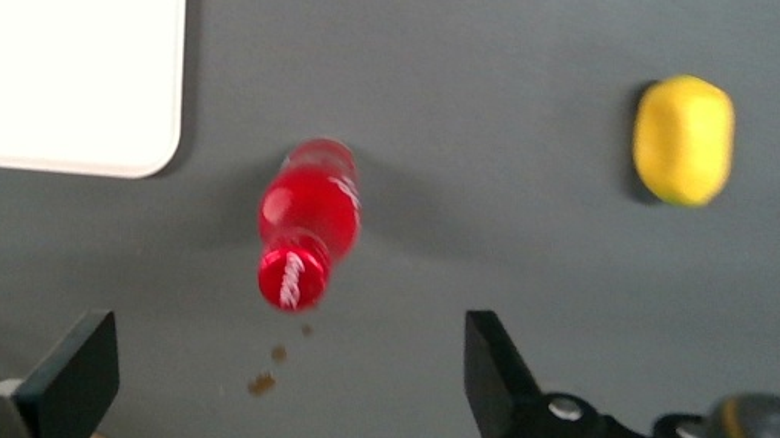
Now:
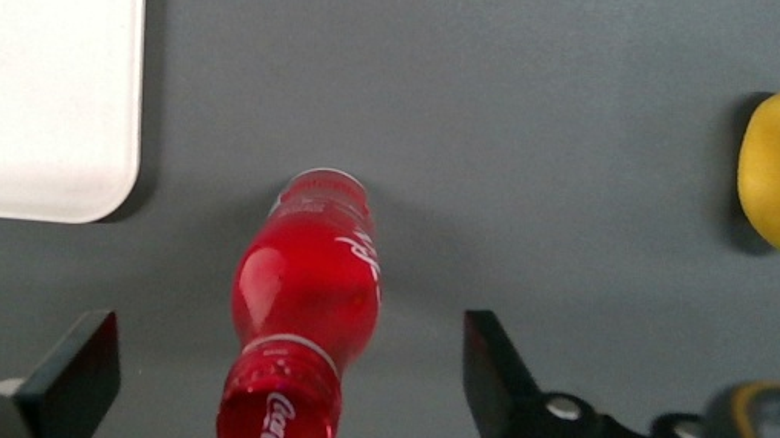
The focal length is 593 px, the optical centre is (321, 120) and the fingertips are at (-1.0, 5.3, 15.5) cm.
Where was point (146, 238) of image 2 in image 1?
[184, 189]
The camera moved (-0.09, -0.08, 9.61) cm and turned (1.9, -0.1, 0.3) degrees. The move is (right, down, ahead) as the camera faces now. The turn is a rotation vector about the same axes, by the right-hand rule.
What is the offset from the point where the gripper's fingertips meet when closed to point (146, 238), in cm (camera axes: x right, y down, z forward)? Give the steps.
Same point in image 1: (184, 189)
Lens distortion: small
Without the rotation = (184, 189) rotated by (-1.9, 0.1, -0.3) degrees = (185, 210)
Parallax in x = 185 - 146 = 39 px
Pixels from centre = 185 - 321 = -136 px
Depth = (focal length · move right - pixels from centre · move ahead) / parallax = (593 · (-0.09) - (-136) · 9.61) / 39 = (-53.37 - (-1306.96)) / 39 = 1253.59 / 39 = 32.1 cm
Right of the camera = (x - centre x) · depth / focal length = (146 - 321) · 32.1 / 593 = -9.5 cm
Down from the camera = (y - centre y) · depth / focal length = (238 - 120) · 32.1 / 593 = 6.4 cm
From the fingertips = (right, down, depth) - fingertips = (-9.5, 6.4, 32.1) - (-1.0, 5.3, 15.5) = (-8.5, 1.1, 16.6) cm
Between the fingers? no
